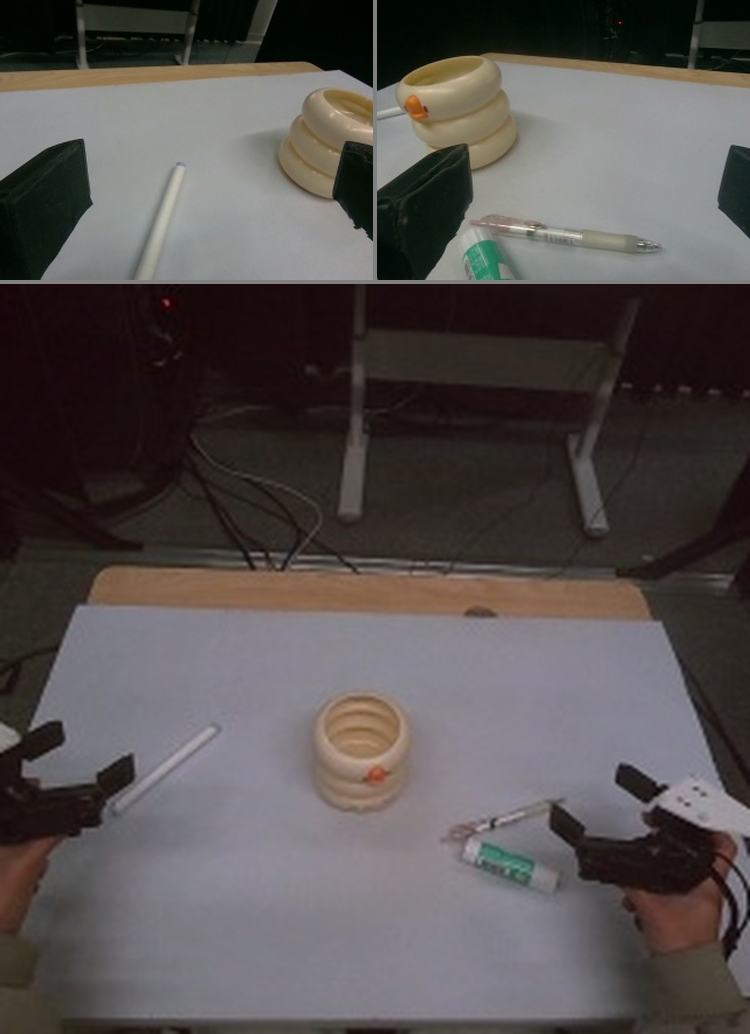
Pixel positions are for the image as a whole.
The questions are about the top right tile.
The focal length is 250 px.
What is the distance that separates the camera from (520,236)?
0.648 ft

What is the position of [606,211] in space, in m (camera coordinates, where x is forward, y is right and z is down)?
(0.208, 0.035, 0.059)

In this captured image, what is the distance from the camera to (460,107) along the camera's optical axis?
0.231 m

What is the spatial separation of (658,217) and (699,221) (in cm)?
2.9

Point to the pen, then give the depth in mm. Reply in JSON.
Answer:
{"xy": [567, 235], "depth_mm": 185}

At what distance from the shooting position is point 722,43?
1475mm

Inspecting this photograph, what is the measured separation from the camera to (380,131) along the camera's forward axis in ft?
1.266

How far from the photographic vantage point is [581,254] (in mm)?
181

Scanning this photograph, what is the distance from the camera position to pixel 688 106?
1.042 ft

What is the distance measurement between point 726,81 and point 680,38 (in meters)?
1.521

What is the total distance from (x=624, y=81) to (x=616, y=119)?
11.7cm

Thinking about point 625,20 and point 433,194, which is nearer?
point 433,194

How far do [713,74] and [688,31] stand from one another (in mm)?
1468

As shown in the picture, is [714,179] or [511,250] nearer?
[511,250]

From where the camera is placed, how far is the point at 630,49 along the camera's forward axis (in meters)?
1.961

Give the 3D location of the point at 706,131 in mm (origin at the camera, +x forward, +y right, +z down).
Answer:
(273, 156, -10)

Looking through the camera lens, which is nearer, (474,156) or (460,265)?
(460,265)

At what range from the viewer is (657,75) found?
0.450 m
